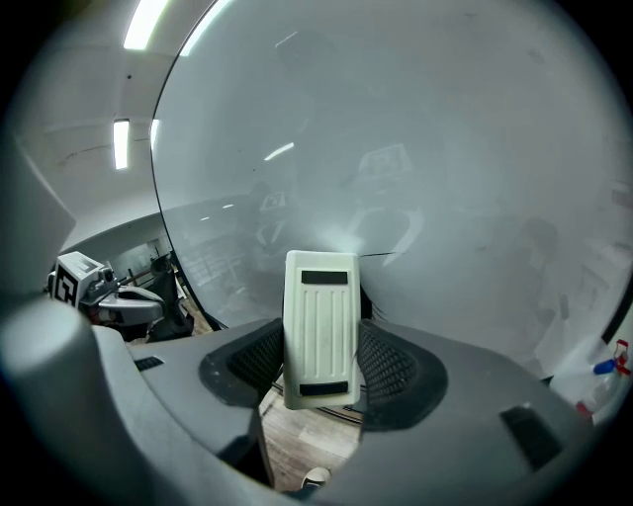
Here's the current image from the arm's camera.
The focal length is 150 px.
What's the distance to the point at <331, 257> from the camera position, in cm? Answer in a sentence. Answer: The depth of the point at <331, 257> is 10.1 centimeters.
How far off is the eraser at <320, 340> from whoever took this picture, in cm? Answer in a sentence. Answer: Along the camera's viewing axis, the eraser at <320, 340> is 9.2 centimeters out.
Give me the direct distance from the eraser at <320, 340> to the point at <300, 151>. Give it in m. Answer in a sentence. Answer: Going straight from the eraser at <320, 340> to the point at <300, 151> covers 0.148 meters.
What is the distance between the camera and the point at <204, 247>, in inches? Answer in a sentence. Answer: From the viewpoint of this photo, the point at <204, 247> is 11.2 inches away.
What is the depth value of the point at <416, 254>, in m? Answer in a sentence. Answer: From the viewpoint of this photo, the point at <416, 254> is 0.102 meters away.
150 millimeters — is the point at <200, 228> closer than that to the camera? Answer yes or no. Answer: no
